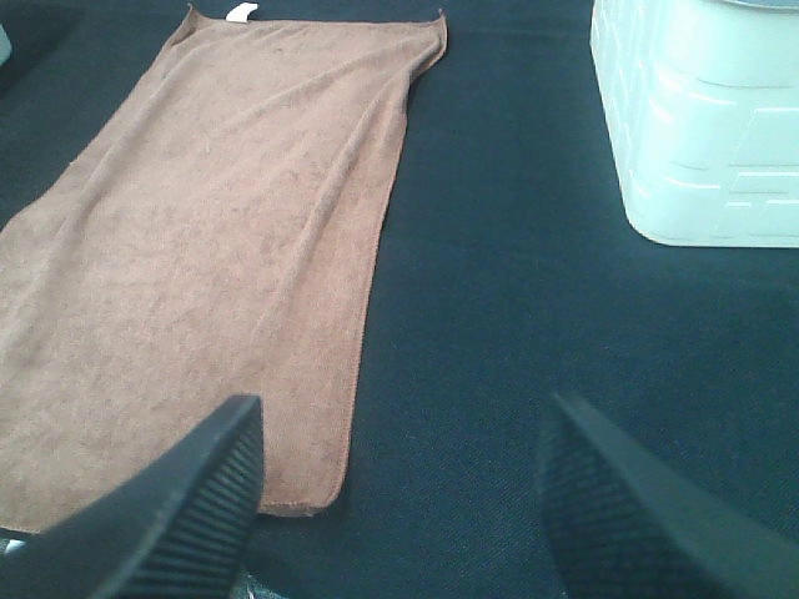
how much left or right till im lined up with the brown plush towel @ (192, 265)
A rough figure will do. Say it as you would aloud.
fifteen centimetres left

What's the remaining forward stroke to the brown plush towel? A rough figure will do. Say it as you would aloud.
thirty-six centimetres

